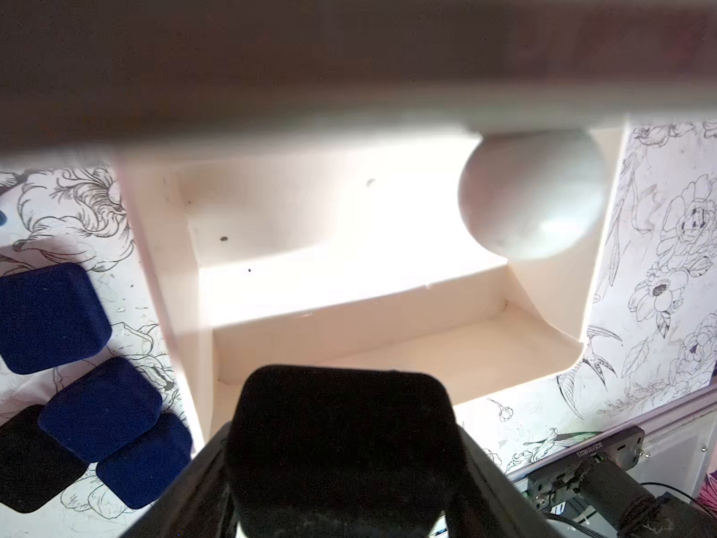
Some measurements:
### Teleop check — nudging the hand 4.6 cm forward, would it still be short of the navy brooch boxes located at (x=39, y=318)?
yes

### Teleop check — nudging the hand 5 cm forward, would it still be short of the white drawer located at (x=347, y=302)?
yes

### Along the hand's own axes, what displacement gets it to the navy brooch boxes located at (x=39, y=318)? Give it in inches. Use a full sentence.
The gripper should go 7.4 in to the left, 0.9 in down and 3.6 in forward.

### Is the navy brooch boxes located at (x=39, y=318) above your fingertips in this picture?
Yes.

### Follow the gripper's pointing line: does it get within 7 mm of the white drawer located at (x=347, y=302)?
no

